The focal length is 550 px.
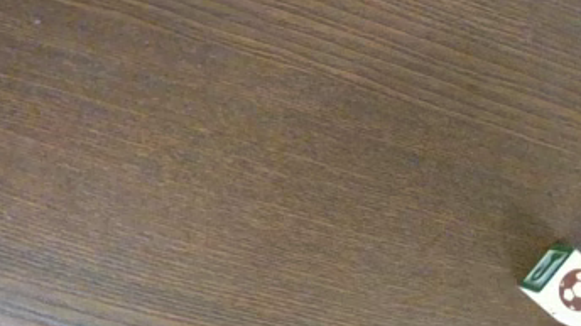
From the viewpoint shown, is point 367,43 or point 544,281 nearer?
point 544,281

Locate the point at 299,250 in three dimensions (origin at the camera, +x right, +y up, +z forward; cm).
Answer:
(0.5, -4.6, 28.8)

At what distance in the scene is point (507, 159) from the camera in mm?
286

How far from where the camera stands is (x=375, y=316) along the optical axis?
0.928 feet

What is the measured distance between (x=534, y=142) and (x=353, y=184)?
0.101m

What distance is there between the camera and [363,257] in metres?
0.286

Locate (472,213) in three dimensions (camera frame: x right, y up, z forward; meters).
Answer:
(0.098, -0.027, 0.285)

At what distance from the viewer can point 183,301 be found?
29.0 cm

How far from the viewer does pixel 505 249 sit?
282 millimetres

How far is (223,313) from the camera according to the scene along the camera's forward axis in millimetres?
288

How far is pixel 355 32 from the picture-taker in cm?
29.7

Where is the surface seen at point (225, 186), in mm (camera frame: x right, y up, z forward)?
(-33, -13, 294)

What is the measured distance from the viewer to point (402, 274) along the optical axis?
28.4 cm

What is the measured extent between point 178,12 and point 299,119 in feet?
0.273

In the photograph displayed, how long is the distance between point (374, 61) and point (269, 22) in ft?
0.192

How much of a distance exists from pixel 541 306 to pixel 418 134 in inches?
4.56

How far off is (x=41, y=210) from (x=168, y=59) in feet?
0.330

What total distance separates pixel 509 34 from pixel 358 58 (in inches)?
3.28

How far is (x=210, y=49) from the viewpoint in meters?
0.301
